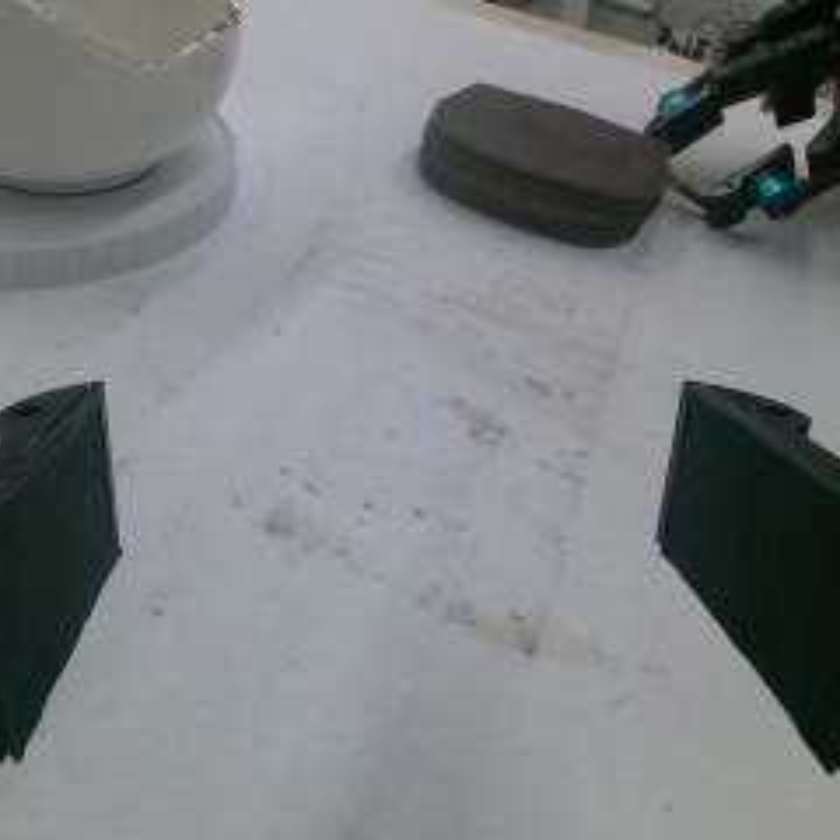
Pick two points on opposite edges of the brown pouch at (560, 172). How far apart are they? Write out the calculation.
Actual size ≈ 10.7 cm
Edge pixels: (425, 127), (657, 205)
Apparent size = sqrt((657 - 425)^2 + (205 - 127)^2) = 245 px
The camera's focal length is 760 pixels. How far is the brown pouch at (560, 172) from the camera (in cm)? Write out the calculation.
Distance from the camera = focal length * actual size / apparent size = 760 * 10.7 / 245 = 33.2 cm
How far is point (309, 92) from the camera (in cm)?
42.1
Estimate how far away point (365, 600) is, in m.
0.184
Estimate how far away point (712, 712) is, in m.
0.175
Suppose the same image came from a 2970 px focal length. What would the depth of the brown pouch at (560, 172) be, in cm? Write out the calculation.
Distance from the camera = focal length * actual size / apparent size = 2970 * 10.7 / 245 = 129.7 cm
